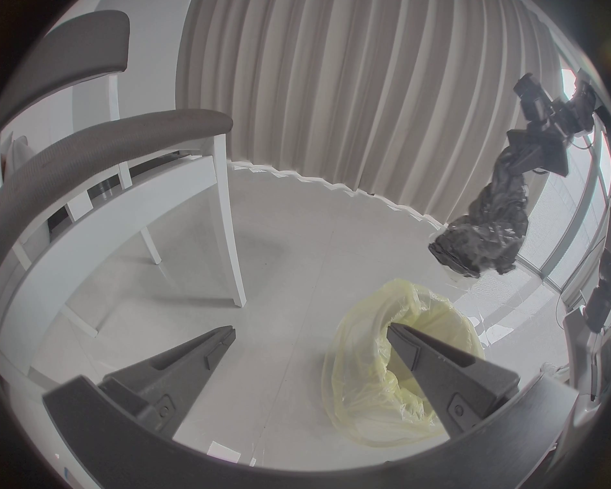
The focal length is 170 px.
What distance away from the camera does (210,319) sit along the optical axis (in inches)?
15.52

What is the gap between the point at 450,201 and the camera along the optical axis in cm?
97.1

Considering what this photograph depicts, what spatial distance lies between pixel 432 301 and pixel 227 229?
402mm

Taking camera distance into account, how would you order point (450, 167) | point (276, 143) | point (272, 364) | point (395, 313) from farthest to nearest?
point (276, 143)
point (450, 167)
point (272, 364)
point (395, 313)

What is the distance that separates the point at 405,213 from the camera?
1139 millimetres

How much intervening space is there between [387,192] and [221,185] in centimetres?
129.2

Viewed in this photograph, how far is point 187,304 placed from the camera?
1.336 ft

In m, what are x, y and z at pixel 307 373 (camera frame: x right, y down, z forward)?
(0.004, 0.309, 0.338)

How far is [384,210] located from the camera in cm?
110.0

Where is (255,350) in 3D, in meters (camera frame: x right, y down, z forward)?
(-0.124, 0.261, 0.361)

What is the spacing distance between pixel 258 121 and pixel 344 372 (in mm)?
1493

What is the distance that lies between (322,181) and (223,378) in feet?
4.387

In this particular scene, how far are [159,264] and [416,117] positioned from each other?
5.155 feet

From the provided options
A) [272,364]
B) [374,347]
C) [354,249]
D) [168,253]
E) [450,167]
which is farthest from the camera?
[450,167]

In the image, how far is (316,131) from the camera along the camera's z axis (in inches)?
40.99

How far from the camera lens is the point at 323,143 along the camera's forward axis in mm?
1113

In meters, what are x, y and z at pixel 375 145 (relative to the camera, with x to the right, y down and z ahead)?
(0.487, -0.682, 1.000)

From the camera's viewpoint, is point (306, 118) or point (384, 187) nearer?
point (306, 118)

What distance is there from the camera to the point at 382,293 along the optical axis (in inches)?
10.53

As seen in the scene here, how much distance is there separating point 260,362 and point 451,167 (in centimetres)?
147.4

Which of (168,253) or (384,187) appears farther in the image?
(384,187)

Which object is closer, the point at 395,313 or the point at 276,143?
the point at 395,313

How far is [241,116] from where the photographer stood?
110.0cm
